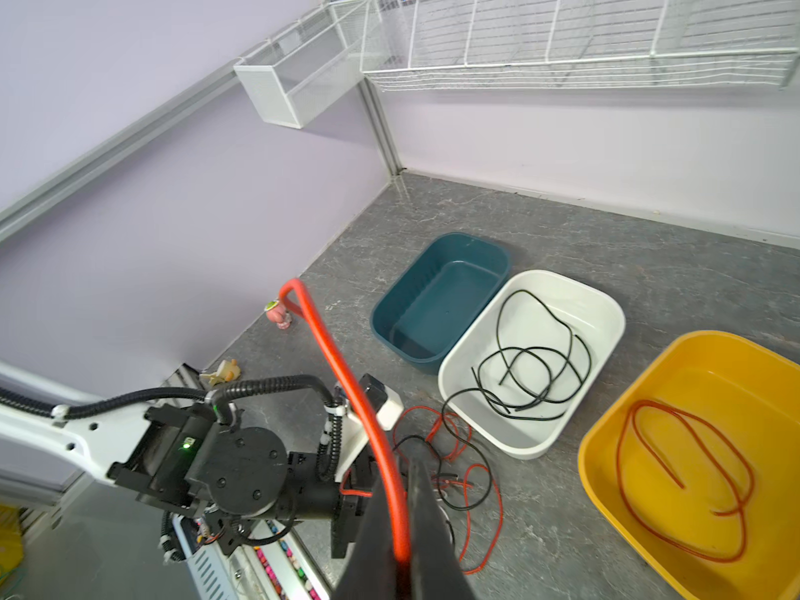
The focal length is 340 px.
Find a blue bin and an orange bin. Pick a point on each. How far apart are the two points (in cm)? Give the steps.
Blue bin: at (443, 290), depth ≈ 63.8 cm
Orange bin: at (713, 365), depth ≈ 40.5 cm
Offset in the image plane ≈ 30.7 cm
Depth offset = 63.8 − 40.5 = 23.3 cm
Straight-line distance = √(offset in the image plane² + depth offset²) = √(30.7² + 23.3²) = 38.5 cm
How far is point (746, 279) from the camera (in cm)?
47.1
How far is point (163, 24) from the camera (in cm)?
56.2
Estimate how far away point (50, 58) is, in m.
0.487
